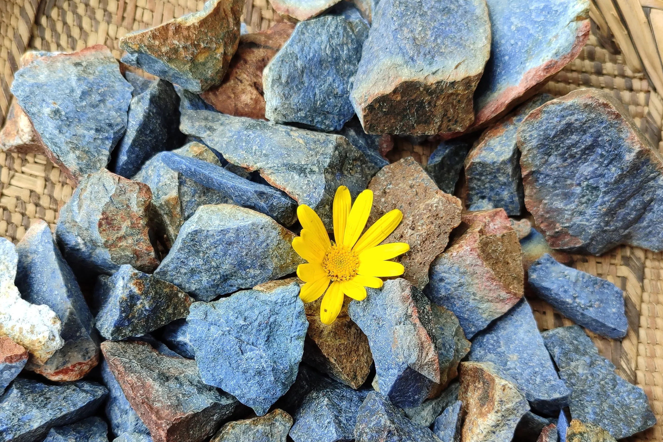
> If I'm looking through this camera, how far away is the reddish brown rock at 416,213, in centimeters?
roughly 36.6 cm
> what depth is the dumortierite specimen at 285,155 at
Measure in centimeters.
roughly 37.1 cm
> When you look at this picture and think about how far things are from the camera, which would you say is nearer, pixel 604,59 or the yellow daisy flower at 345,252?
the yellow daisy flower at 345,252
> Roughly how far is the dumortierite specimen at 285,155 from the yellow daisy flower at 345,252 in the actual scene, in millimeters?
roughly 44 mm
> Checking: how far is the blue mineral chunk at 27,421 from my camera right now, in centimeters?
roughly 35.4 cm
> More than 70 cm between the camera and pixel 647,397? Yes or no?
no
